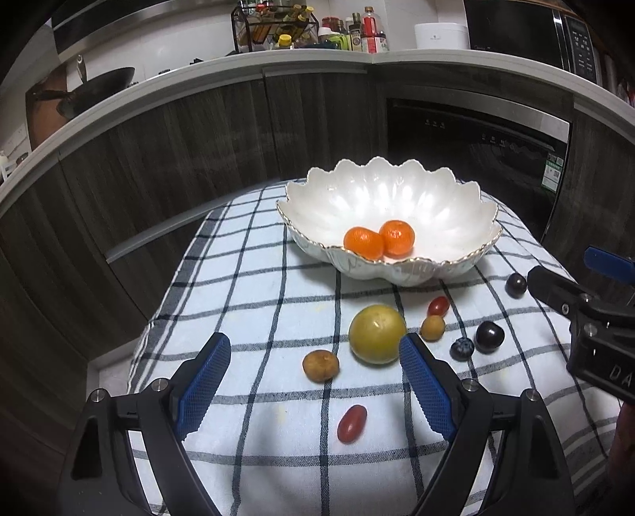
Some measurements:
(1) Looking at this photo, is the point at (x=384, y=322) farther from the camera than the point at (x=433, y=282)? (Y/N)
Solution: N
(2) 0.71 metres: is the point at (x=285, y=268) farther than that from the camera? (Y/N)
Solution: N
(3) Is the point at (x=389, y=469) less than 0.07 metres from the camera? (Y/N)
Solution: N
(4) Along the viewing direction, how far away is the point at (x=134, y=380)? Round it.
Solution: 0.18 metres
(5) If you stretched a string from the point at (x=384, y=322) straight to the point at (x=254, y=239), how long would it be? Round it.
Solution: 0.24 metres
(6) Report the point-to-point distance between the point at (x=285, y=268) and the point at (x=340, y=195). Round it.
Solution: 0.17 metres
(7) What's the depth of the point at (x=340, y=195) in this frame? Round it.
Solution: 0.39 metres
